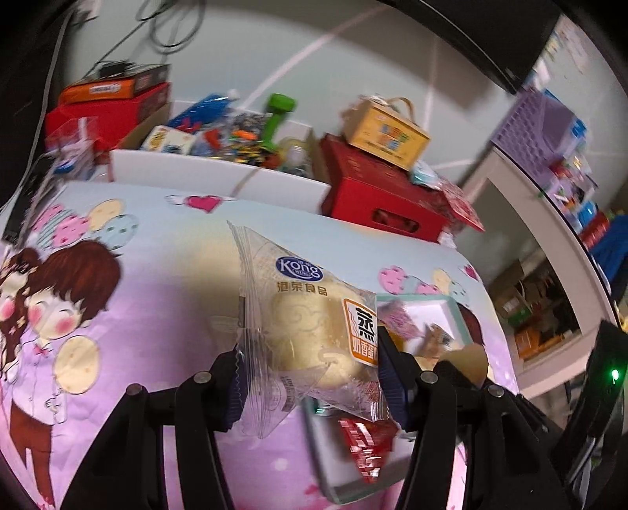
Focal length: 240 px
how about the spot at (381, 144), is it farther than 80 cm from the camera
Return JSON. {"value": false}
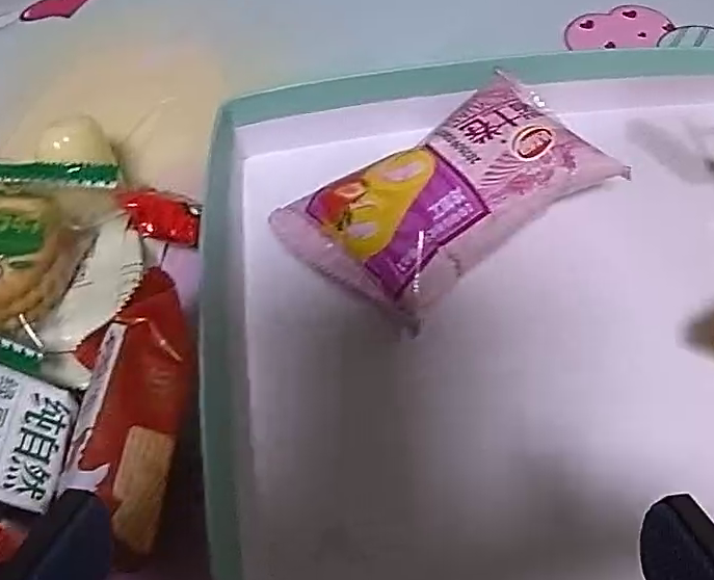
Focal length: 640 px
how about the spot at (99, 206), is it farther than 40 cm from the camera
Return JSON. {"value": false}
